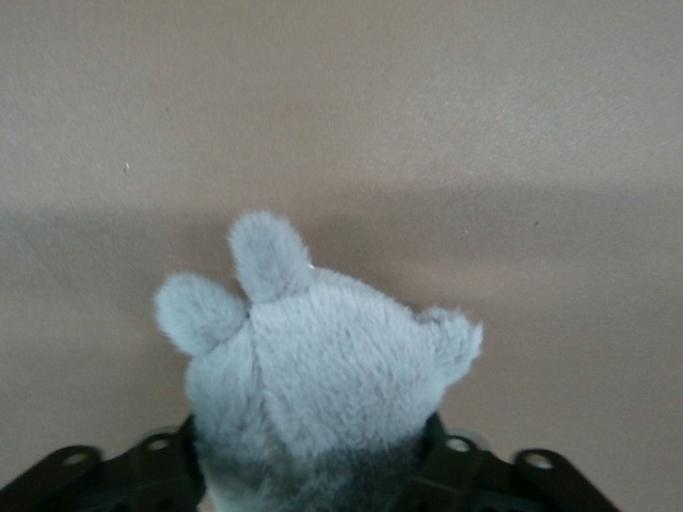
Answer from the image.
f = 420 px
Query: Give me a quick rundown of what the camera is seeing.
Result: A fuzzy light grey plush toy sits at the bottom center, between two black gripper fingers. Behind it is a plain tan-brown surface with a soft shadow band across it and a few tiny specks.
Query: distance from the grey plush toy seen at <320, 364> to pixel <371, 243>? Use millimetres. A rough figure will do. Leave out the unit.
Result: 56
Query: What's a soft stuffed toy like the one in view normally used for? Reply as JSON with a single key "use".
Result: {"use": "playing with or cuddling"}
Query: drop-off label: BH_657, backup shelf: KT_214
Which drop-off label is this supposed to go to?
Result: The drop-off label is BH_657.
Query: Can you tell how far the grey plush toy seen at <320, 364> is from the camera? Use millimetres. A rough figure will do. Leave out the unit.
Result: 117
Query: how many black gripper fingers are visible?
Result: Two fingers
